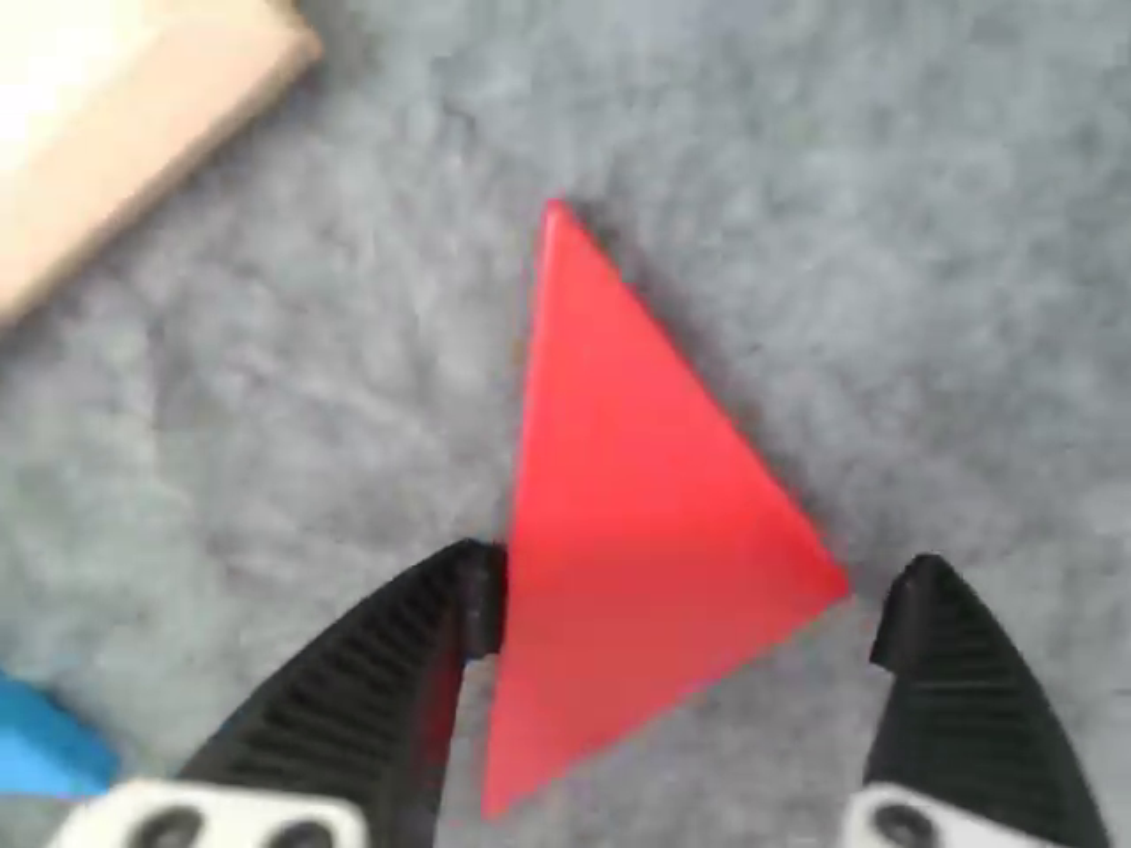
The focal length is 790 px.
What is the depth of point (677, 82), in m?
0.088
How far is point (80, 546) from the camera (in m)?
0.106
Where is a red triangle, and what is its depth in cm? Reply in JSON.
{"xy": [665, 560], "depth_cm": 10.9}
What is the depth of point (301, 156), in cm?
8.8
